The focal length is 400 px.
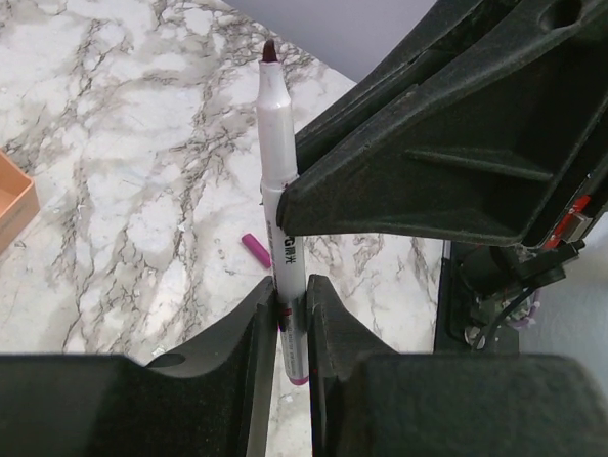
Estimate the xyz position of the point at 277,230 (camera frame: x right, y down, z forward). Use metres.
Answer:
(-0.007, 0.000, 0.105)

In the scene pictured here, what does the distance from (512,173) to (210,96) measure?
0.45 m

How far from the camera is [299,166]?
0.10 metres

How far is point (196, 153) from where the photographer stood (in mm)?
452

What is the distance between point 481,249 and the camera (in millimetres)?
501

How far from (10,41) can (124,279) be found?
11.35 inches

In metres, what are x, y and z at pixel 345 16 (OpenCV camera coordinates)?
(0.063, -0.321, 0.609)

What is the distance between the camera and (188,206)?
416mm

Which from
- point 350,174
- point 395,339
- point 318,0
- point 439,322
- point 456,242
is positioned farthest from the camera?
point 318,0

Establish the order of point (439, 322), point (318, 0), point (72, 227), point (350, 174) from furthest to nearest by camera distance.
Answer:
point (318, 0) > point (439, 322) > point (72, 227) > point (350, 174)

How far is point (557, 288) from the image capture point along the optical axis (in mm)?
602

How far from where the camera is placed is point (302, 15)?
2.045ft

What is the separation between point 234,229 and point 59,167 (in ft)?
0.57

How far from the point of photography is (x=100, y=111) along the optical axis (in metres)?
0.43

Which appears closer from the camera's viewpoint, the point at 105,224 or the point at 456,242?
the point at 105,224

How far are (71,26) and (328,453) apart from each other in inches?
21.79

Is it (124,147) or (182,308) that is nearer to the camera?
(182,308)

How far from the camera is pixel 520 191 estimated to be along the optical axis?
0.12 metres

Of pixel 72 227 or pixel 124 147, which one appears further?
pixel 124 147

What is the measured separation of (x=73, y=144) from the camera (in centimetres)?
39.6

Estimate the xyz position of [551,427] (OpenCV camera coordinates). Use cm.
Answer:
(1.9, 1.5, 2.9)

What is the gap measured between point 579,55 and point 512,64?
0.091ft
